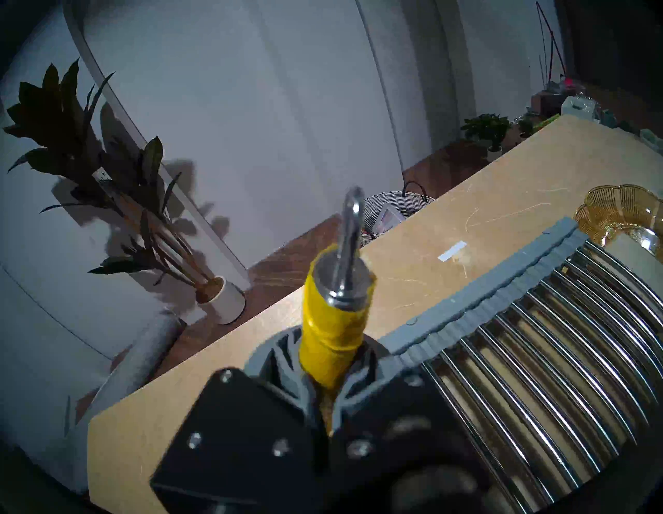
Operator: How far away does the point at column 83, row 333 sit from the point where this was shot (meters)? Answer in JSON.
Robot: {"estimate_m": 1.47}
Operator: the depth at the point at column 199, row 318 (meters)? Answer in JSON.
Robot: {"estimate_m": 1.61}
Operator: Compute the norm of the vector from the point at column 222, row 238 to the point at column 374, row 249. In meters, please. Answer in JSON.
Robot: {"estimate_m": 1.48}
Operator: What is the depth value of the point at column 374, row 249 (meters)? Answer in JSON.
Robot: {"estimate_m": 0.39}
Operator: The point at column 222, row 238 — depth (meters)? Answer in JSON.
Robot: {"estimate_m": 1.65}
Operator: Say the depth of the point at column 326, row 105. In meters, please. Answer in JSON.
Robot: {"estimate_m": 1.32}
